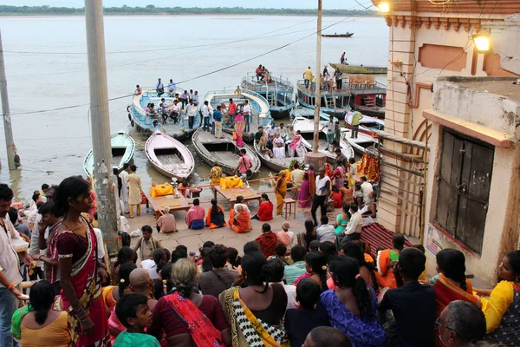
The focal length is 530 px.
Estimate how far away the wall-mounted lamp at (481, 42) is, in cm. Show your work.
Endpoints: (481, 32), (481, 52)
Actual span ≈ 30.5 cm
Apparent span = 52 - 32 = 20 px
Distance = focal length * actual span / apparent span = 530 * 30.5 / 20 = 808.2 cm
